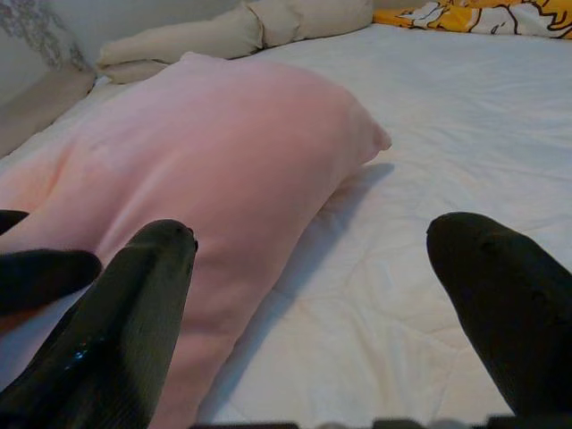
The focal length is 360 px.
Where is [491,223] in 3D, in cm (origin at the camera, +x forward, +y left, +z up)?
(8.5, -4.9, -0.3)

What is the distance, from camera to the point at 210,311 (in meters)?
0.205

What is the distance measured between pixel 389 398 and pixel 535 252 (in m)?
0.173

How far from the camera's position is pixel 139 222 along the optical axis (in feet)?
0.681

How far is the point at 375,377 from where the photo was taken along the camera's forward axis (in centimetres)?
22.3

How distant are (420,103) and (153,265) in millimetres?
570

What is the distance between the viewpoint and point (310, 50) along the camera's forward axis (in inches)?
38.58

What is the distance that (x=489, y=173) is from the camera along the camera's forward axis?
0.373 metres

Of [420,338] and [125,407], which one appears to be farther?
[420,338]

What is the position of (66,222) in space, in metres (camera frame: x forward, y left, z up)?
(0.201, 0.121, -0.006)

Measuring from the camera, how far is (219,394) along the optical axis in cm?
23.0

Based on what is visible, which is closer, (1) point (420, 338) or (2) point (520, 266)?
(2) point (520, 266)

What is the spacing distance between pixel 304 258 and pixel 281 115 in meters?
0.123

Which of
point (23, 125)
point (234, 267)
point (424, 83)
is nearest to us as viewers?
point (234, 267)

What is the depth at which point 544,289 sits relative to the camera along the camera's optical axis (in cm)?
6.4

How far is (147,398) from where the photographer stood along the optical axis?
7.1cm

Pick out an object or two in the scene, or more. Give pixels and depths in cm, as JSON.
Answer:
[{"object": "pillow", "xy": [206, 134], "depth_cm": 24.8}]

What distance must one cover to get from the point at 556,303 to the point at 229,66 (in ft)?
1.088
